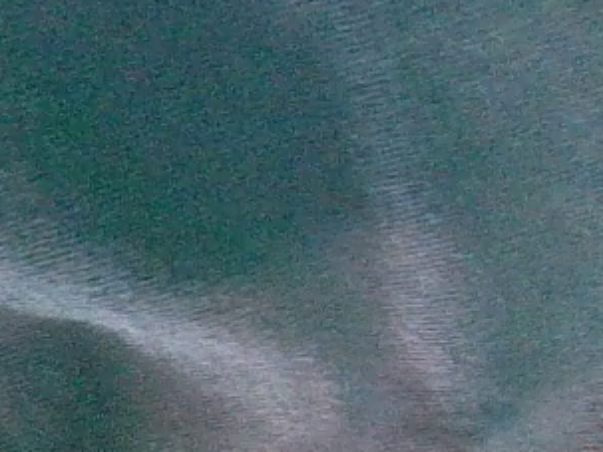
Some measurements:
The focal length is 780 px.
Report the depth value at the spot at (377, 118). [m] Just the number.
0.090
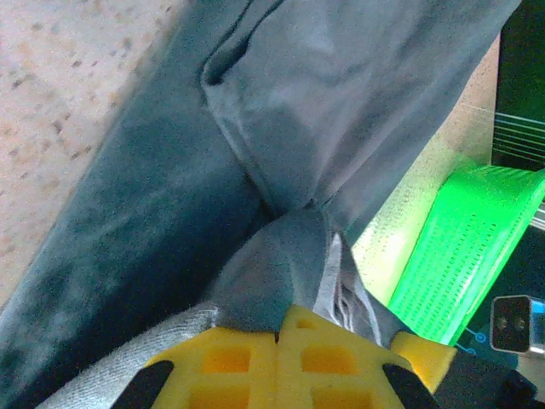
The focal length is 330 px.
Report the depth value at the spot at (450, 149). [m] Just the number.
0.417
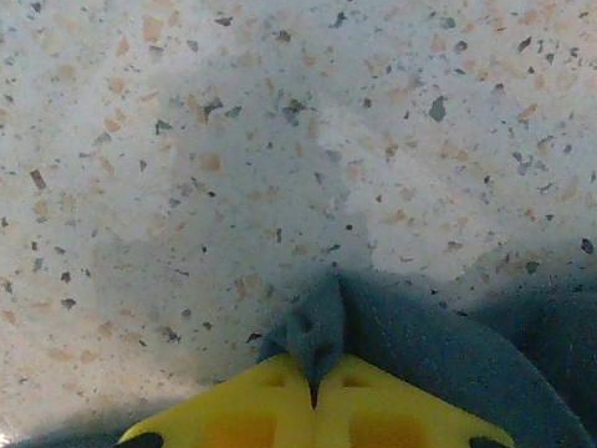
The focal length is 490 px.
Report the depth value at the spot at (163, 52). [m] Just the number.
0.082
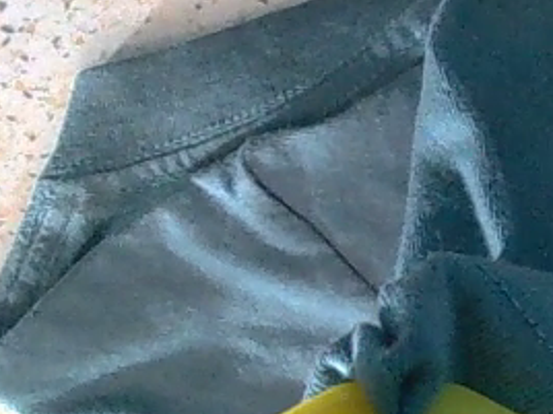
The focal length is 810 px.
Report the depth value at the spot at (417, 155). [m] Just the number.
0.166
